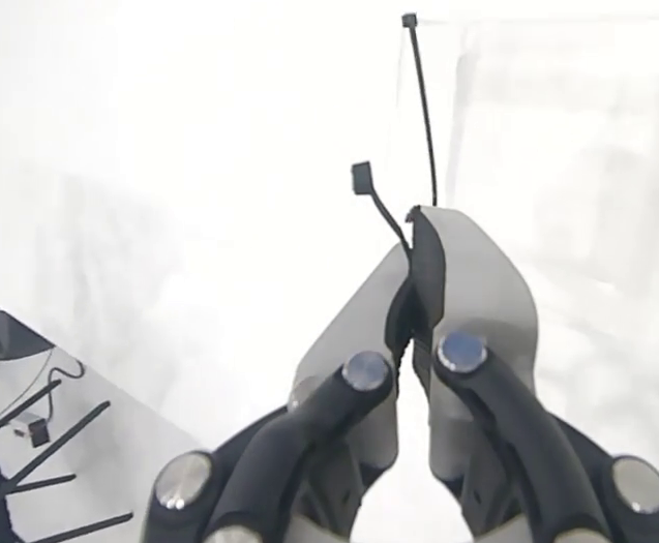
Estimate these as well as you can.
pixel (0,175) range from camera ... 22.1in
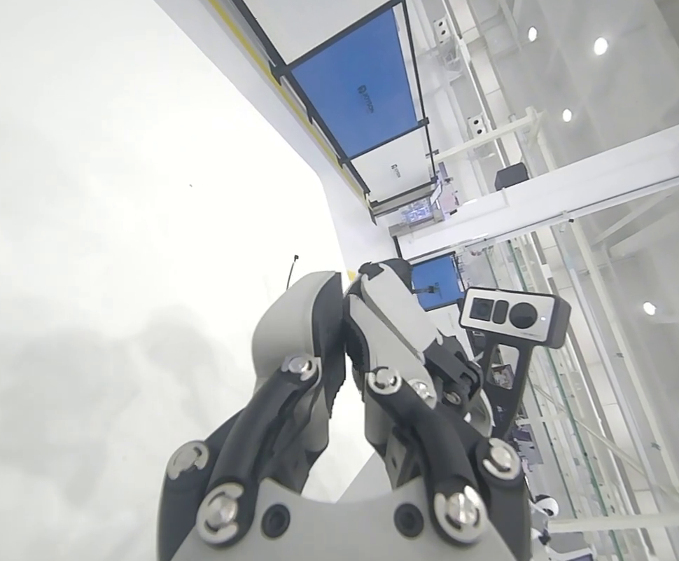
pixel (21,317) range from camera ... 6.2in
